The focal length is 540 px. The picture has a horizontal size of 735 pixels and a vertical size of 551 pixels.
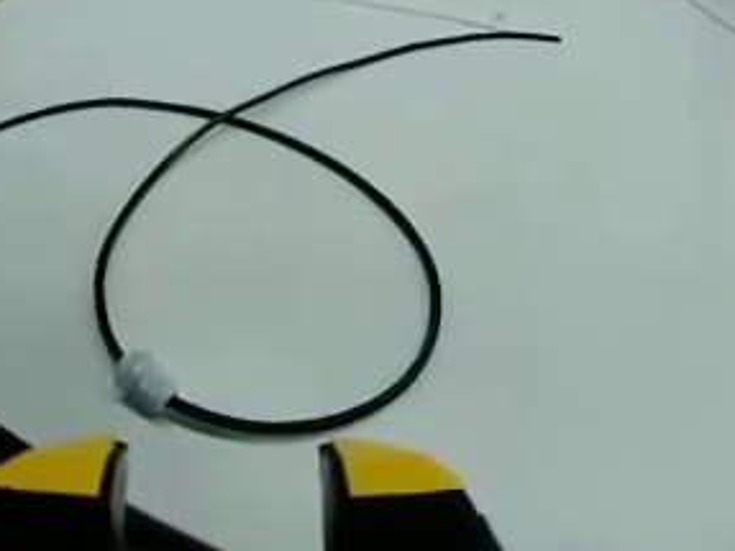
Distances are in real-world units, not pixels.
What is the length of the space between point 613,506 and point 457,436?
93 mm

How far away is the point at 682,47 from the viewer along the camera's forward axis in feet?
1.978

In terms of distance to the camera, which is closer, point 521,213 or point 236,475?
point 236,475

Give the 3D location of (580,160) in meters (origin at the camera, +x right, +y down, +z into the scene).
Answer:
(0.176, -0.086, 0.409)

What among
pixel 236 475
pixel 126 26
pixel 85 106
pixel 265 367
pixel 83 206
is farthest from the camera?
pixel 126 26

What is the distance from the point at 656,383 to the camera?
0.283m

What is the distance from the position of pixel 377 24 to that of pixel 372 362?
16.01 inches

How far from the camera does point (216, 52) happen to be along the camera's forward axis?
480 mm

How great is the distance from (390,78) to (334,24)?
12.7 centimetres

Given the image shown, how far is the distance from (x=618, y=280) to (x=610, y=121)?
195 millimetres

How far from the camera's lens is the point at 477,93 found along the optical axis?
46.2cm

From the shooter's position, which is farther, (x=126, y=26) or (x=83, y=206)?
(x=126, y=26)

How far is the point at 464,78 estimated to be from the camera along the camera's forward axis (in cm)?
47.7

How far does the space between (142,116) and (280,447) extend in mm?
303

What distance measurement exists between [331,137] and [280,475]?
257mm

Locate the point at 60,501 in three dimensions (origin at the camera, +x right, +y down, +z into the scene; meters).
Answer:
(-0.051, 0.043, 0.079)

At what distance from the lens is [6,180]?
1.123 ft

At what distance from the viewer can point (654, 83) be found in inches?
20.38

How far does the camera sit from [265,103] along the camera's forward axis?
426mm

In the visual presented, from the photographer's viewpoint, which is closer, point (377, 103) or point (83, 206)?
point (83, 206)

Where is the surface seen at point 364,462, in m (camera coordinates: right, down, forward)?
(0.001, 0.037, 0.103)

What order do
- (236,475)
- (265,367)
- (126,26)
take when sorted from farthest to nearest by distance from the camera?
(126,26) > (265,367) > (236,475)

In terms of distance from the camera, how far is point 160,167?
0.359m
